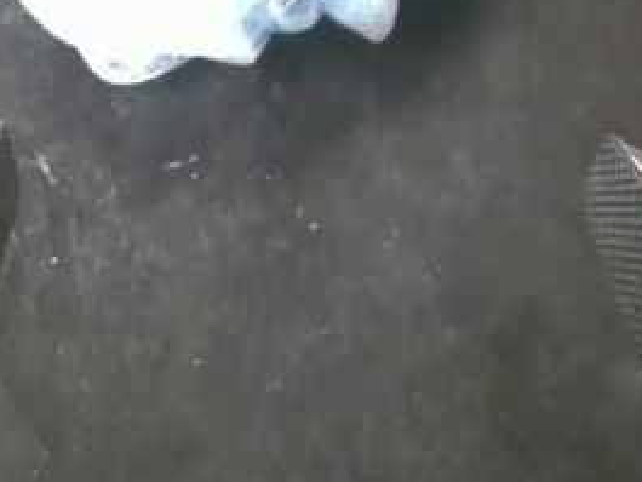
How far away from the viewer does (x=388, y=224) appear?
207 millimetres

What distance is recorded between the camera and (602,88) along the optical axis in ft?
0.689

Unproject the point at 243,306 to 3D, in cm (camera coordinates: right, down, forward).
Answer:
(-2.1, 1.7, 20.7)

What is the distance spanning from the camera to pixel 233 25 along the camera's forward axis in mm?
207

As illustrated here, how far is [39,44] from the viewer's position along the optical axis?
0.830ft

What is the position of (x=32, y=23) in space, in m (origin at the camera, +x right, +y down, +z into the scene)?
(-0.099, -0.075, 0.257)

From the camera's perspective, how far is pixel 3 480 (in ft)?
0.668

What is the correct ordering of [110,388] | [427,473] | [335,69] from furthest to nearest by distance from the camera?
1. [335,69]
2. [110,388]
3. [427,473]

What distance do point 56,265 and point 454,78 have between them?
0.408 ft

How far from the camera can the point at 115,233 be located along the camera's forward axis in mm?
223

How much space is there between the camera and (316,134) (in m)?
0.221

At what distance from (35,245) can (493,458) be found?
0.454ft

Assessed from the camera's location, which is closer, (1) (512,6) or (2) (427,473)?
(2) (427,473)

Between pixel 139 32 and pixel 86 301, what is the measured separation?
7.6 centimetres

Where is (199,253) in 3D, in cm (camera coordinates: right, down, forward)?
(-3.4, 0.3, 21.5)

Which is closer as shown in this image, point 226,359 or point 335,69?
point 226,359

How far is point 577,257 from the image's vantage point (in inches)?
7.69

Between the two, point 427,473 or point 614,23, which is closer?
point 427,473

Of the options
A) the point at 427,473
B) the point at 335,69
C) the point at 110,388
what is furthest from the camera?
the point at 335,69

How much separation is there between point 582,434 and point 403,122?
9.0cm

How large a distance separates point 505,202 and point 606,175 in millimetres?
78

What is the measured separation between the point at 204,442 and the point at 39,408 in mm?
48

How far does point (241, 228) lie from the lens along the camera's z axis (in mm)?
215
